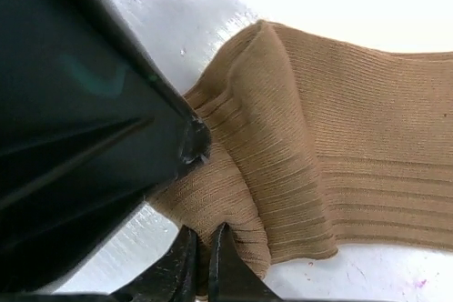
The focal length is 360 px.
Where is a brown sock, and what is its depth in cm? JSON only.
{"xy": [345, 142], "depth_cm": 14.4}
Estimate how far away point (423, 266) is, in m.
0.154
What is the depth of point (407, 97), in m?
0.140
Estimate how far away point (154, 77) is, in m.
0.091
